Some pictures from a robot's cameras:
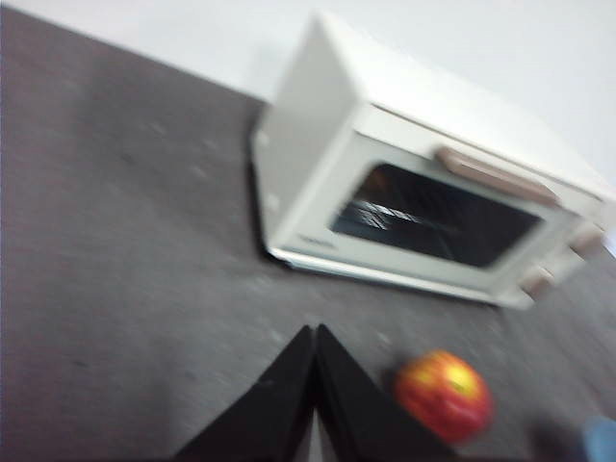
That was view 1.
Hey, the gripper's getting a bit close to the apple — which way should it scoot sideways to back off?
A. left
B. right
A
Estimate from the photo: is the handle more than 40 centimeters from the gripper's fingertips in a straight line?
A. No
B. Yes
A
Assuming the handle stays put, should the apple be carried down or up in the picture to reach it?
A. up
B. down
A
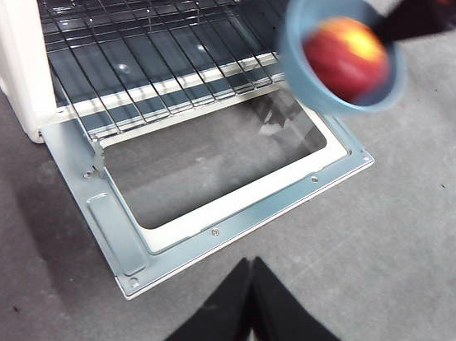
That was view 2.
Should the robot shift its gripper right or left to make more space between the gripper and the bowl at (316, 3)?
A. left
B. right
A
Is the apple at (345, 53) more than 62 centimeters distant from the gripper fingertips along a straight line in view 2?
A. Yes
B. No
B
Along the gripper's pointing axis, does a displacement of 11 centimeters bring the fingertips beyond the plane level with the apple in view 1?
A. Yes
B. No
B
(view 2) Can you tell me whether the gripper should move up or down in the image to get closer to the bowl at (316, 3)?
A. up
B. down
A
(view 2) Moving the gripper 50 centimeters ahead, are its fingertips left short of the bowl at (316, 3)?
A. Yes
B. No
B
